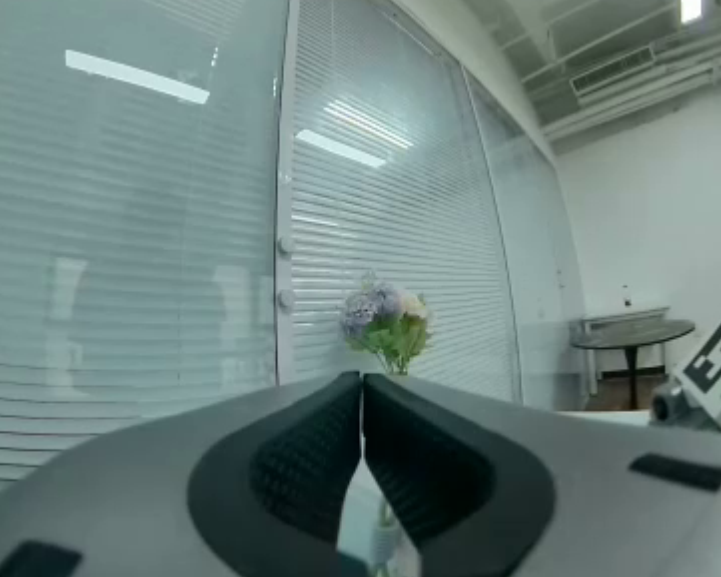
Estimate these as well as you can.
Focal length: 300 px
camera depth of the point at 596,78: 2.11 m
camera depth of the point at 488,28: 1.98 m
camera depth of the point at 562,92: 2.40 m
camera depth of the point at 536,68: 2.32 m
